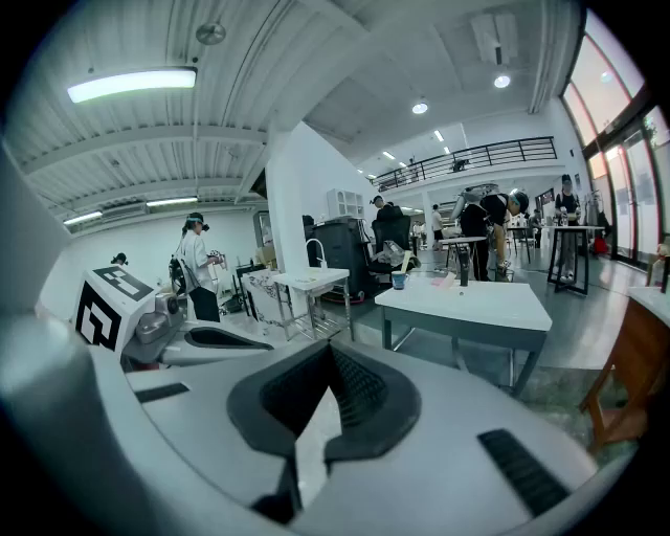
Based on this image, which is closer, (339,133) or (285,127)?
(285,127)

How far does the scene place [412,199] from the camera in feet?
18.410

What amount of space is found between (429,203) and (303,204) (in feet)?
15.556

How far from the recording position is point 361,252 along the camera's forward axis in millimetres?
1923

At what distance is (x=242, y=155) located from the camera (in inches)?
90.09

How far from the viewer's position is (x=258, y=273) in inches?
75.13

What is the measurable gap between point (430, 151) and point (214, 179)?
7314 millimetres

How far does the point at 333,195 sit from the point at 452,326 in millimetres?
3225

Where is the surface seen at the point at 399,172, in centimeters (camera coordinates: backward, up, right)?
(-599.8, 401.0, 282.4)

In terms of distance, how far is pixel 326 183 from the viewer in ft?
10.571

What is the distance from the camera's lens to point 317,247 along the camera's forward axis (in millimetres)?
2067

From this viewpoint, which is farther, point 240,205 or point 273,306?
point 240,205

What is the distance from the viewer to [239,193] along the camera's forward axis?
3.376m

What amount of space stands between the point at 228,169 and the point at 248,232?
208.5cm

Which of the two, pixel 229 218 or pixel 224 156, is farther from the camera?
pixel 229 218

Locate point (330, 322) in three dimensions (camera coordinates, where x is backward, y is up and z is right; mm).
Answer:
(-1630, -617, -39)

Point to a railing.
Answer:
(467, 152)

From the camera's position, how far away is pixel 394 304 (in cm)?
68.2
